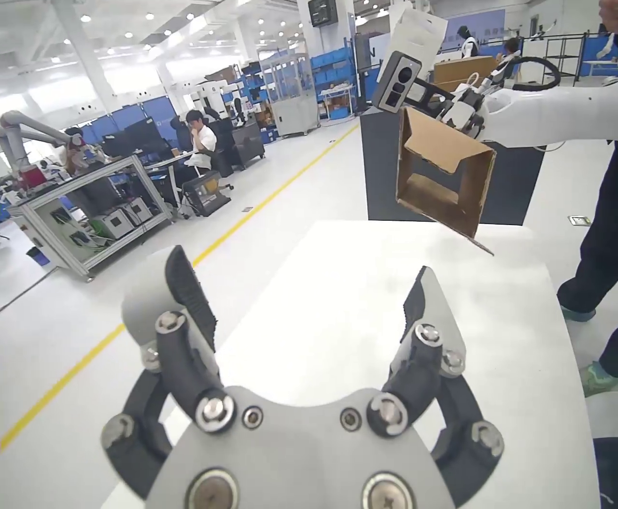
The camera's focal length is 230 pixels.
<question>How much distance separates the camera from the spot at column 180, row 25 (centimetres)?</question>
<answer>531.1</answer>
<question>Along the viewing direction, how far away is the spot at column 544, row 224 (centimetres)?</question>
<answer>147.3</answer>
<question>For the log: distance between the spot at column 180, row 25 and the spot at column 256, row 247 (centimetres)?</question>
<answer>713.0</answer>
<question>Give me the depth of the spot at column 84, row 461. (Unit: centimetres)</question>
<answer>94.2</answer>
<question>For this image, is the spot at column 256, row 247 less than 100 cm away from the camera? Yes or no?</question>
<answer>No</answer>
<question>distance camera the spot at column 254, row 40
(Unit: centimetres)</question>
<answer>567.5</answer>
